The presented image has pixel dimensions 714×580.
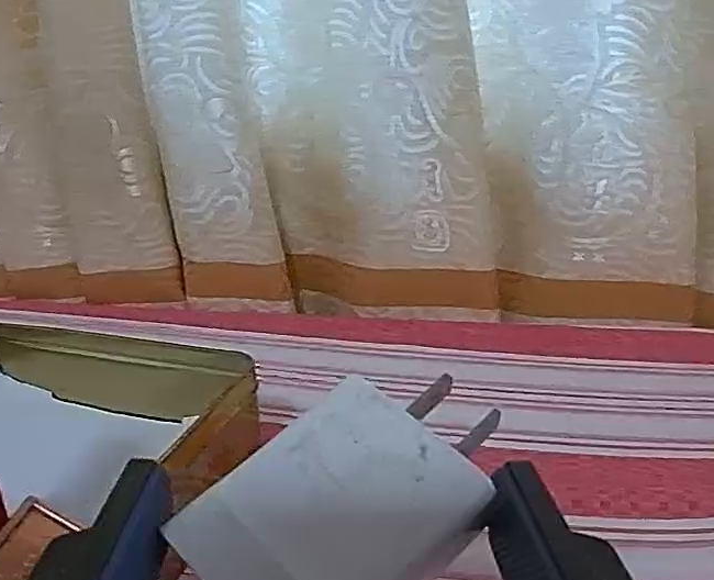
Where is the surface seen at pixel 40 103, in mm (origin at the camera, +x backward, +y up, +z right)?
(-498, 155, -259)

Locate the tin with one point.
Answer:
[208,409]

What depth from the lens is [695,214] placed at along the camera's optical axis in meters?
0.445

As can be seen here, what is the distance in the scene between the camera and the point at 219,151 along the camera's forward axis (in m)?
0.477

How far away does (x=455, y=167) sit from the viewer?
45.7cm

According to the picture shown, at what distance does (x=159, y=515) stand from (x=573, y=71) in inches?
16.12

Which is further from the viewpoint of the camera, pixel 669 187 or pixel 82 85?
pixel 82 85

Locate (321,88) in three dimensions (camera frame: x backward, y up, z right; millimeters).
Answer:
(-470, 145, -25)

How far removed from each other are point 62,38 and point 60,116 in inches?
2.51

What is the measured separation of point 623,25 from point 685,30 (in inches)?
1.89

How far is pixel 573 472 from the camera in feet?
1.003

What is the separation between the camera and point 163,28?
17.11 inches

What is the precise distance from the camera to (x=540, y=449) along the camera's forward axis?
12.82 inches

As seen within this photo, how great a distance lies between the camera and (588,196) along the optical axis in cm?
45.3

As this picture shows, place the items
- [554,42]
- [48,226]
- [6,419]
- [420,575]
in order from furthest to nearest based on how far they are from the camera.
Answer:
[48,226] → [554,42] → [6,419] → [420,575]

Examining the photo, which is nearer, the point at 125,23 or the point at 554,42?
the point at 554,42

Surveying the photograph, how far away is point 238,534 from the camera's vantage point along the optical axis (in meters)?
0.102

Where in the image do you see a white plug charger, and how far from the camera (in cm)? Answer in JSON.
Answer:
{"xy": [336, 519], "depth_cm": 10.4}

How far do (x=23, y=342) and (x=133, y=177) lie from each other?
0.180 metres
